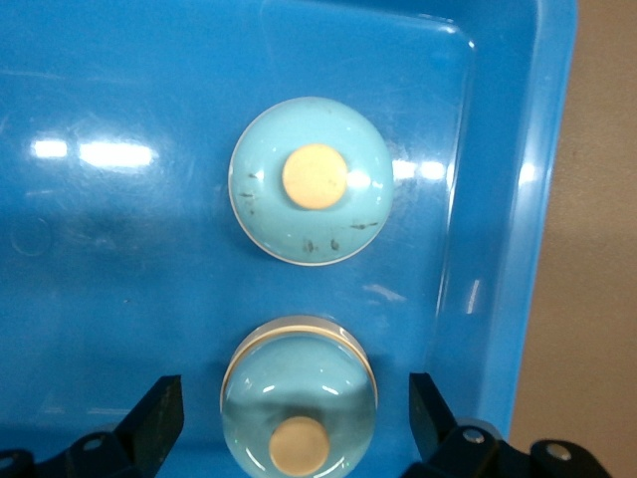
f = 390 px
Query: Please work out how wide the light-blue bell is.
A. 0.6 cm B. 5.6 cm C. 1.3 cm D. 2.7 cm
Result: B
Query: The light-blue bell — depth?
A. 11.7 cm B. 19.3 cm C. 52.3 cm D. 31.7 cm
Result: A
